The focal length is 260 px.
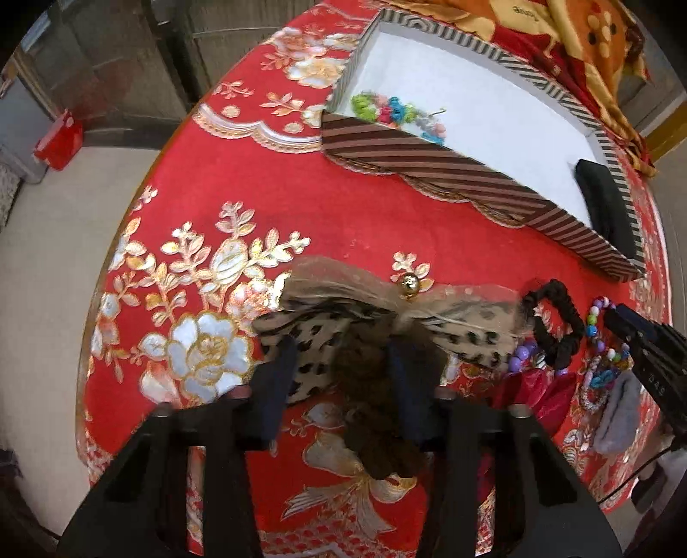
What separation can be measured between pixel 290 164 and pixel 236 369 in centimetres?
12.3

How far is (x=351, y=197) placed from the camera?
0.490 feet

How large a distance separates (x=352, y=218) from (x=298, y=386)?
0.094 m

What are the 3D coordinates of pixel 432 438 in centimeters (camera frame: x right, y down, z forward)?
(2.7, 4.6, 6.4)

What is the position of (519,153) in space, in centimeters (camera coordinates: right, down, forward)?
(15.7, -11.2, 17.3)

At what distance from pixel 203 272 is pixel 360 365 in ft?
0.317

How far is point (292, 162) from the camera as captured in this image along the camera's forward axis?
5.98 inches

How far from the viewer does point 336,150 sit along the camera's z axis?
0.482 feet

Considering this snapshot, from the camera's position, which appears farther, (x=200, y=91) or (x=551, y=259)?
(x=200, y=91)

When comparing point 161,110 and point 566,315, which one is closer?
point 566,315

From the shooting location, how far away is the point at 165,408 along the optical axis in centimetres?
6.8

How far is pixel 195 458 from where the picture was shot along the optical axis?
0.359 ft

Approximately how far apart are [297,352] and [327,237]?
0.211 feet

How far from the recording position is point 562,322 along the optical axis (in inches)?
5.68

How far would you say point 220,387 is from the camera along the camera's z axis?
0.399ft

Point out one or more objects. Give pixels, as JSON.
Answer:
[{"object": "leopard-print bow hair tie", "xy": [309, 326]}]

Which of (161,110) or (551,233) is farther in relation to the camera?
(161,110)

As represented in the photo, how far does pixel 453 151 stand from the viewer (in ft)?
0.391
